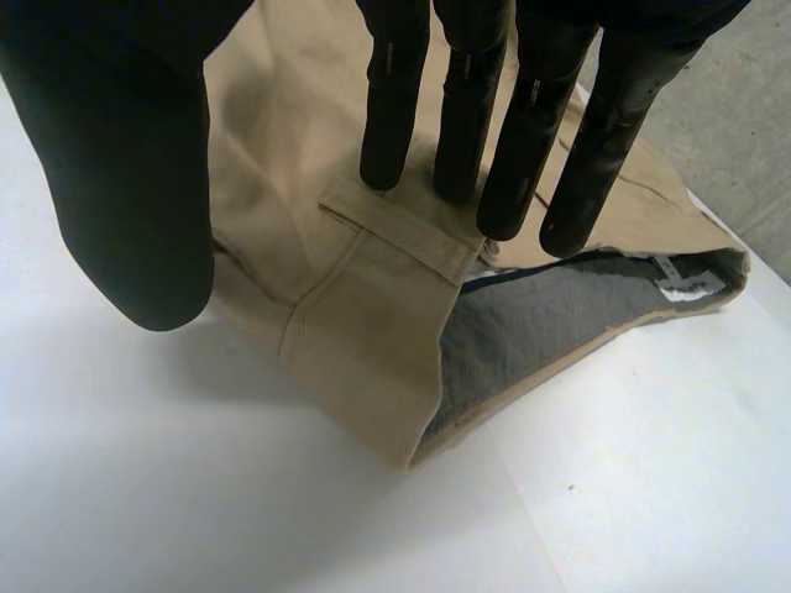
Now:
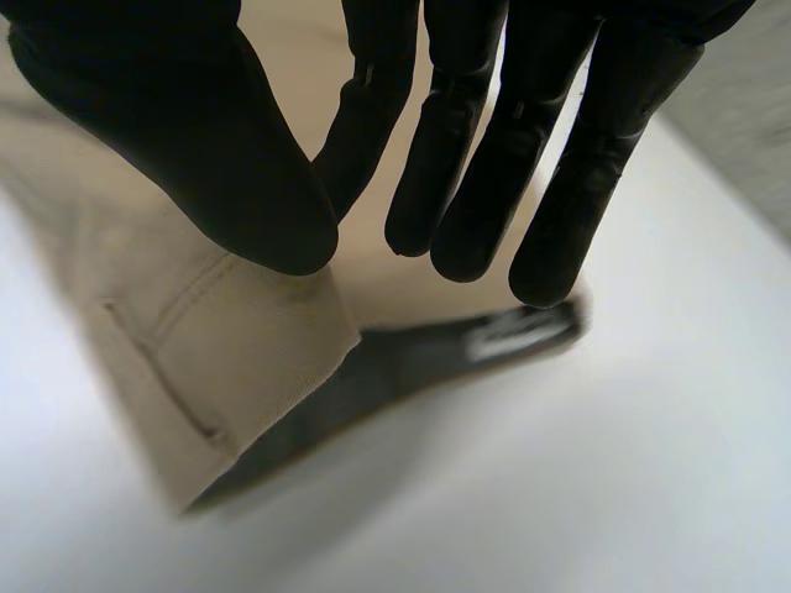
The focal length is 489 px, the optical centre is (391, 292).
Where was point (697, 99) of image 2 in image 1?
out of view
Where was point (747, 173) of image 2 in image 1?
out of view
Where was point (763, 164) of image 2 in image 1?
out of view
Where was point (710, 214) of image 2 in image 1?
out of view
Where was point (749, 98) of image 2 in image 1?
out of view
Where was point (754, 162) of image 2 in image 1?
out of view
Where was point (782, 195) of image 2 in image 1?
out of view
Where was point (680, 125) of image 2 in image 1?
out of view
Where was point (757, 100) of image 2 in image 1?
out of view
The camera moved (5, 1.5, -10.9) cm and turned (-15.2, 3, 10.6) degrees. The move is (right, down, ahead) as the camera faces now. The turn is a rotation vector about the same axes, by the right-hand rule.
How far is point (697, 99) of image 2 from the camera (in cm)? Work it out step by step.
In image 1: out of view, so can't triangulate
Estimated depth ≈ 58.8 cm
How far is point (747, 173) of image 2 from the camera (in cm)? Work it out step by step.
In image 1: out of view, so can't triangulate
Estimated depth ≈ 56.9 cm
